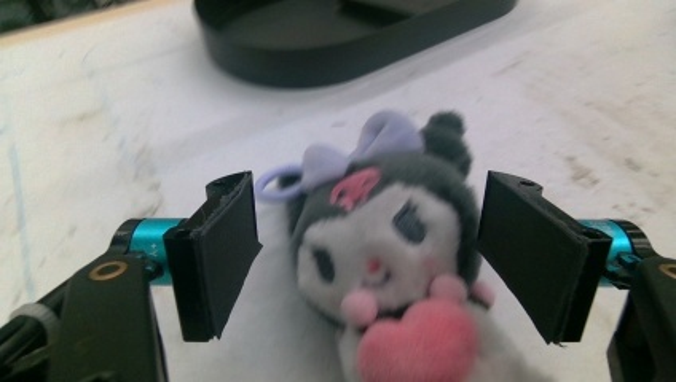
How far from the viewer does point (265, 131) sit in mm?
207

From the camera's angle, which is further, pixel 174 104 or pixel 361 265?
pixel 174 104

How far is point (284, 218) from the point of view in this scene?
168 millimetres

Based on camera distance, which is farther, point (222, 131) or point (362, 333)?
point (222, 131)

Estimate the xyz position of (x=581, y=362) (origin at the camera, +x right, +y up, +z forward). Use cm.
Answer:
(9.1, -6.4, 12.7)

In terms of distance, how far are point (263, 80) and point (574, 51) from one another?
231 millimetres

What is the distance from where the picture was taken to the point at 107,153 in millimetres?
197

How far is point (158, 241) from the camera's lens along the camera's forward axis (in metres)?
0.079

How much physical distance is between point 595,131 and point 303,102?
0.578 feet

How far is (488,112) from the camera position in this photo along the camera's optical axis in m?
0.213

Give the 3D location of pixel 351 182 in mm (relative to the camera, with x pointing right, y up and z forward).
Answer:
(4, 2, 99)

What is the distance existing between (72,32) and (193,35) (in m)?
0.105

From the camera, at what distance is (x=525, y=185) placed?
0.089m

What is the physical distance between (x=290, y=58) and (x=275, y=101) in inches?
1.15

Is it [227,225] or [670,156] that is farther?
[670,156]

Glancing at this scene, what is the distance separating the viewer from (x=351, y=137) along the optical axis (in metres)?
0.200

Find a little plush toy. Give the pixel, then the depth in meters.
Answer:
[386, 255], 0.087 meters

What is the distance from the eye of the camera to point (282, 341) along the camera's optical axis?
0.436 ft
